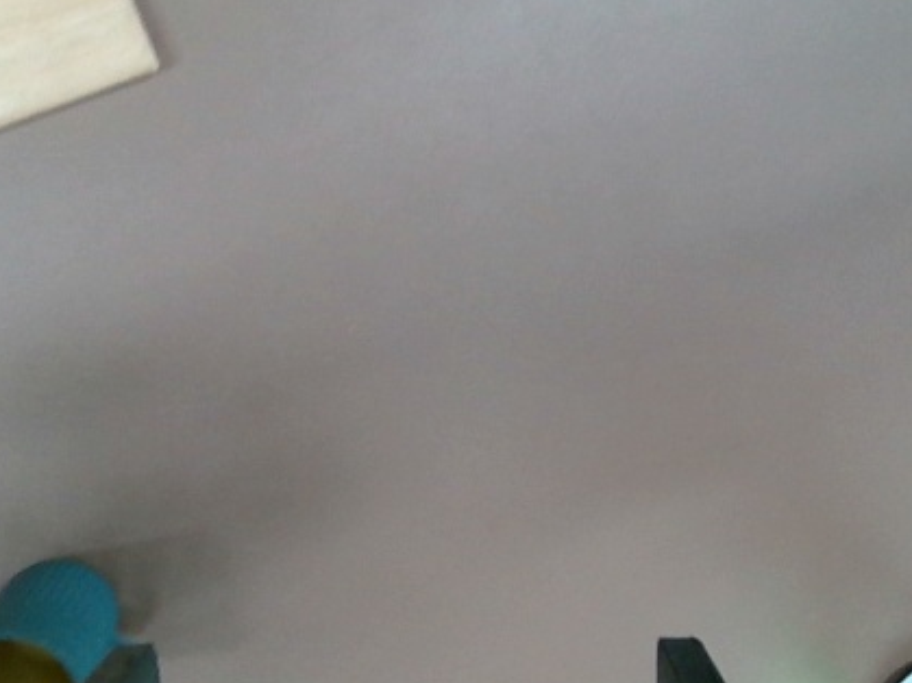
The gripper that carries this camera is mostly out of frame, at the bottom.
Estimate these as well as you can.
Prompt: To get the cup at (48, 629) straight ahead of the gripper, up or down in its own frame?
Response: down

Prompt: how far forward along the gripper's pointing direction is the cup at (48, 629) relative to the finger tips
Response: approximately 11.7 inches

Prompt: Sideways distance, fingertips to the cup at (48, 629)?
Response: 8.7 inches left

